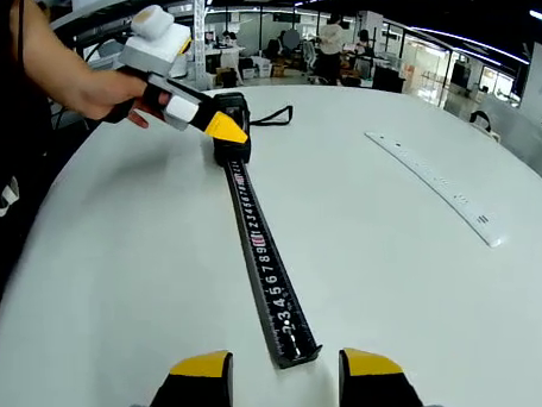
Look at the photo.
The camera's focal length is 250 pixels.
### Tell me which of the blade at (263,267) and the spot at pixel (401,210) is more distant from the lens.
The spot at pixel (401,210).

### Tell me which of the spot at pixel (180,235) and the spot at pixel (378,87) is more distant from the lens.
The spot at pixel (378,87).

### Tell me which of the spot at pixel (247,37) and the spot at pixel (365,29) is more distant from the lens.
The spot at pixel (247,37).

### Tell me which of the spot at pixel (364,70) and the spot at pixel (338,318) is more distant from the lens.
The spot at pixel (364,70).

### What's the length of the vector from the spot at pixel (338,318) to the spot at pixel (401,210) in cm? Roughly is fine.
15 cm.

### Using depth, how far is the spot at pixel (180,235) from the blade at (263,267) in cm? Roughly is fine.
9 cm.

